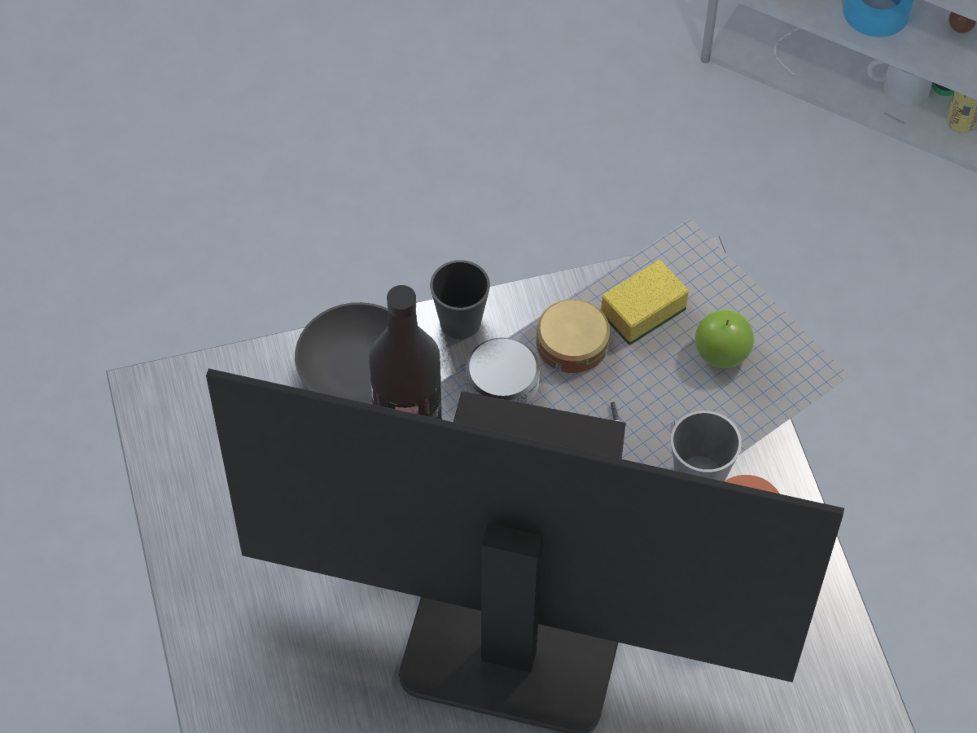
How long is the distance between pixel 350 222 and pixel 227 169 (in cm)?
24.6

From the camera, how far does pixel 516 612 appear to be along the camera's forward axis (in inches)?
87.35

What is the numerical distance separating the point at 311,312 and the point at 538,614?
58.39 inches

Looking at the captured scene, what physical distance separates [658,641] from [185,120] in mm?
1913

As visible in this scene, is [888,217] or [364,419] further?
[888,217]

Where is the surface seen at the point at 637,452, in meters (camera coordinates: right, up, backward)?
(0.170, -0.098, -2.490)

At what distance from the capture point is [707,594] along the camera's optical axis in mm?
2140

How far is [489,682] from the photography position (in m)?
2.33

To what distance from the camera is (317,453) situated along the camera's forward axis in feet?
6.88

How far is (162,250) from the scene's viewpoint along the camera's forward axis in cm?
373.2

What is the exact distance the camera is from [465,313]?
8.225 ft

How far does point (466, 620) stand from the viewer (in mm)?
2368

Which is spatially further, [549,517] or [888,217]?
[888,217]

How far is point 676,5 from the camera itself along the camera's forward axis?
13.211 ft

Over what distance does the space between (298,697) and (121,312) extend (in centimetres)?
146.6

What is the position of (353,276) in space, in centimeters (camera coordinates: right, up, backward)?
(-22.8, 15.2, -370.6)

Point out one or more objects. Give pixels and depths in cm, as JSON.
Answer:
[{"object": "cup", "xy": [460, 297], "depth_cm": 258.0}, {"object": "sponge", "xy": [644, 302], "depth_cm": 254.9}]

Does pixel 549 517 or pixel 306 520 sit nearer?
pixel 549 517
